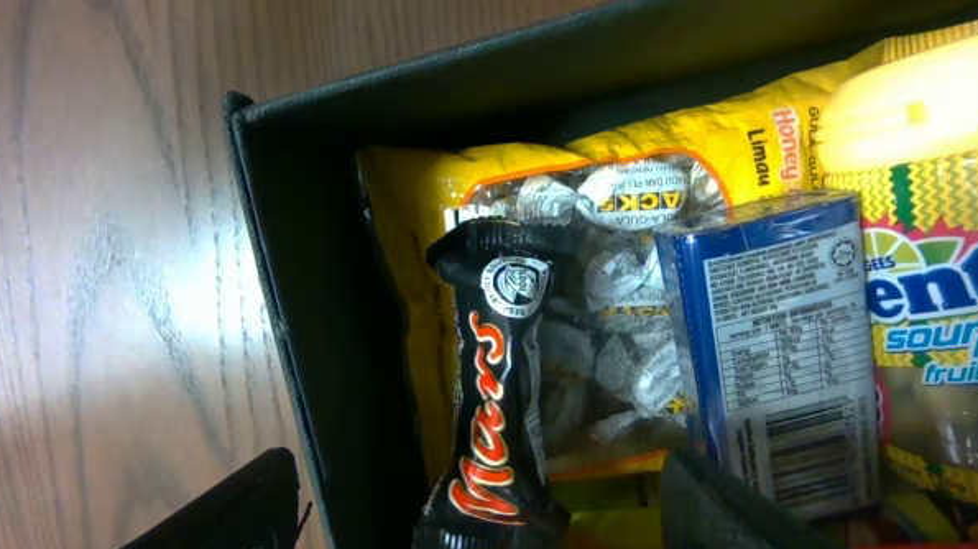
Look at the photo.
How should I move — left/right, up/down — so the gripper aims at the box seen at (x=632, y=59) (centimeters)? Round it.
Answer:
Right by 3 centimeters, up by 7 centimeters
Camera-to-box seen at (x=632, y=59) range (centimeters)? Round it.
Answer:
12 centimeters
